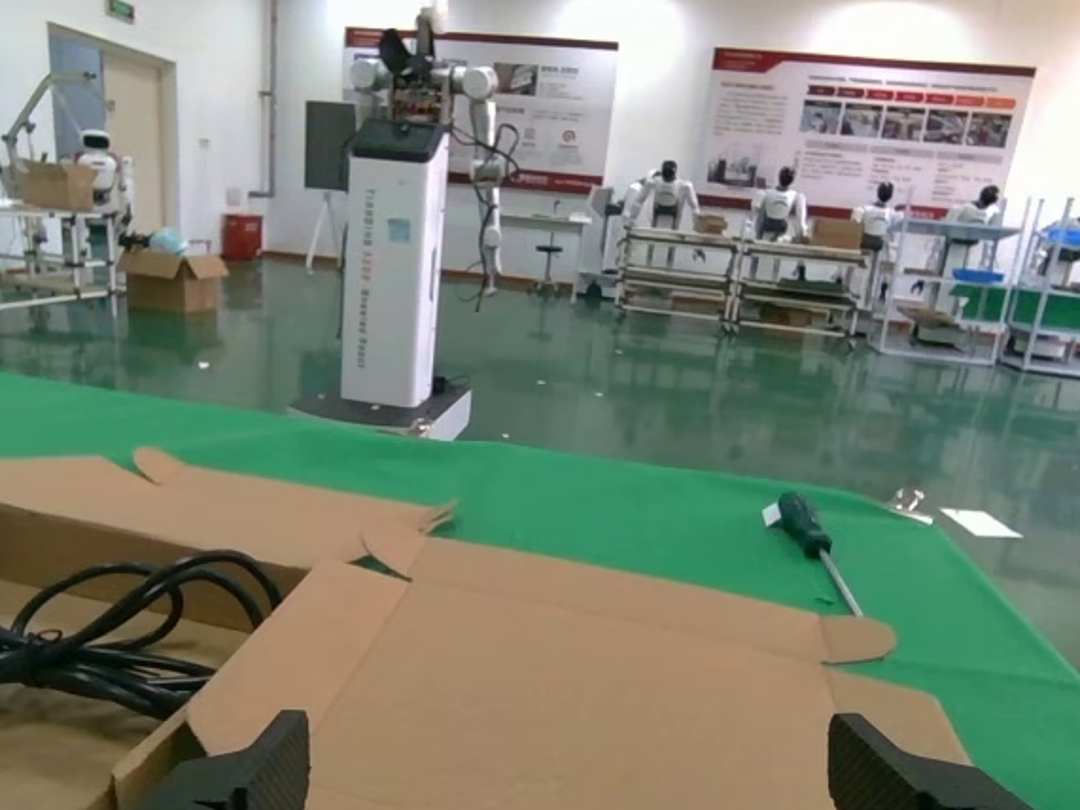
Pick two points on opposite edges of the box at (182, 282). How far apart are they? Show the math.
Actual size ≈ 61.2 cm
Opposite edges: (130, 278), (220, 286)
Size in pixels = √((220 - 130)² + (286 - 278)²) = 90 px
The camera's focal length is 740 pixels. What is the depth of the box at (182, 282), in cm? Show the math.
Distance from the camera = focal length × actual size / size in pixels = 740 × 61.2 / 90 = 503.2 cm
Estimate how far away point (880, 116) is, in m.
5.936
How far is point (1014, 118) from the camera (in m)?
5.773
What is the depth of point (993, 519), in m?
2.897
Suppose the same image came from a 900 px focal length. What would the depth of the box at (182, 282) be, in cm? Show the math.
Distance from the camera = focal length × actual size / size in pixels = 900 × 61.2 / 90 = 612.0 cm
